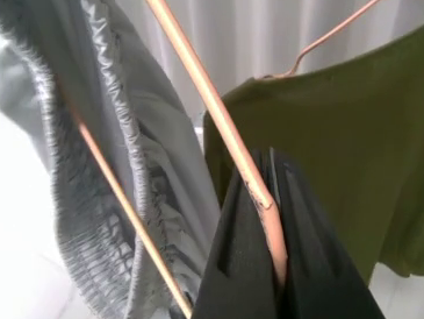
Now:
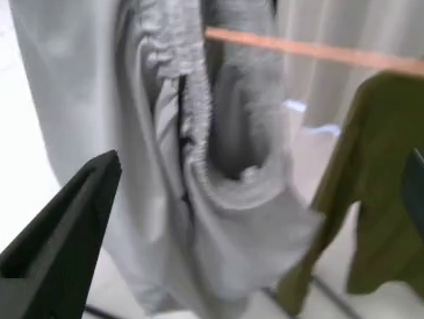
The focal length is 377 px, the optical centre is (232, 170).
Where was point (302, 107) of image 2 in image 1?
[201, 129]
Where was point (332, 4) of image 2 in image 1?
[199, 28]
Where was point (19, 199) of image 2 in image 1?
out of view
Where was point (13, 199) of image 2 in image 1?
out of view
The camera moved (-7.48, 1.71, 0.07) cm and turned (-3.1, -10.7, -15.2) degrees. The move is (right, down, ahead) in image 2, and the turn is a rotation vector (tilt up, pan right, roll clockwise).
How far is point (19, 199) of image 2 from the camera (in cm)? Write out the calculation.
Match in image 1: out of view, so can't triangulate
Estimated depth ≈ 138.8 cm
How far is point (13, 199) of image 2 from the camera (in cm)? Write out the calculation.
Match in image 1: out of view, so can't triangulate
Estimated depth ≈ 138.6 cm
